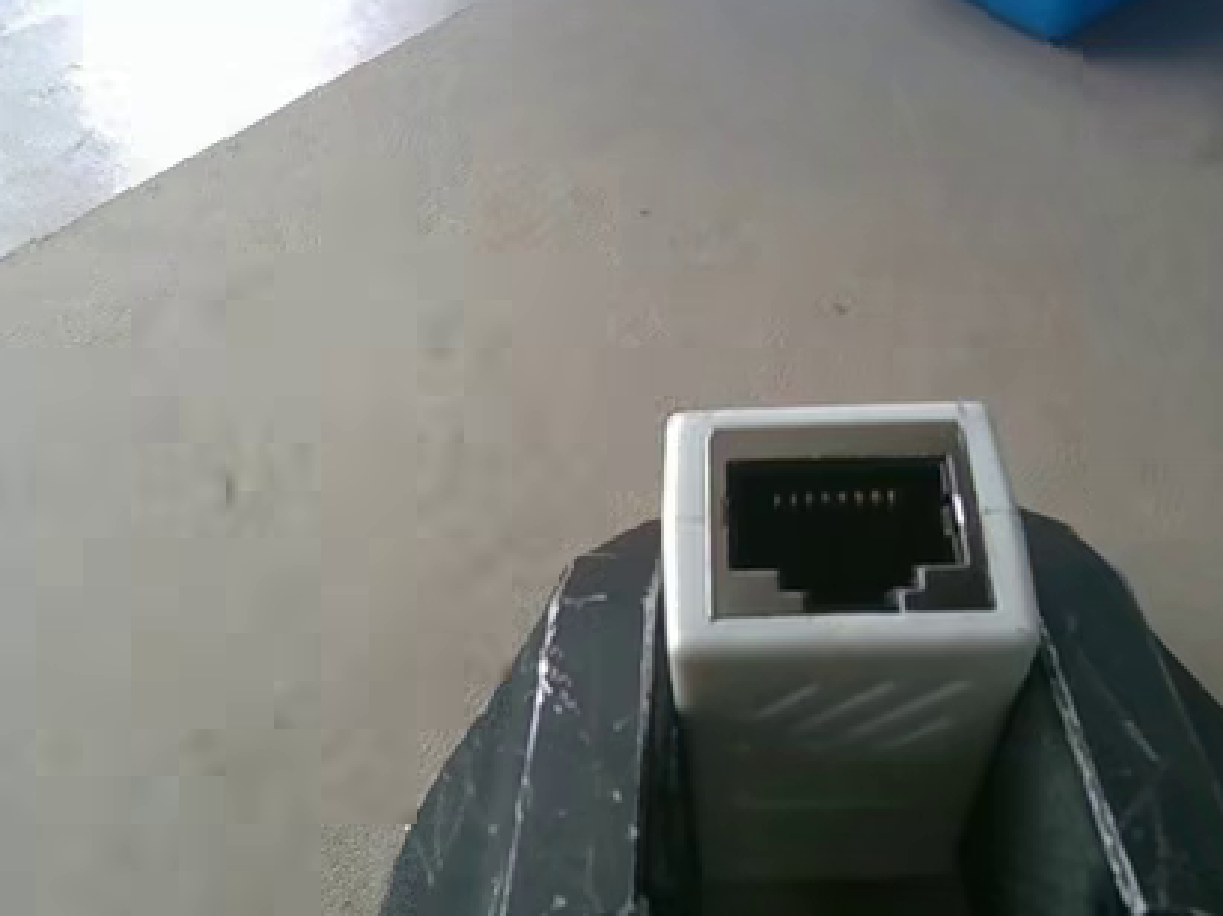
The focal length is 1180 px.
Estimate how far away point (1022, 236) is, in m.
0.139
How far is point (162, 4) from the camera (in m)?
0.169
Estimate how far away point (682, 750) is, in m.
0.073
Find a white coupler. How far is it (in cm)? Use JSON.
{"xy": [846, 626], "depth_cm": 6.7}
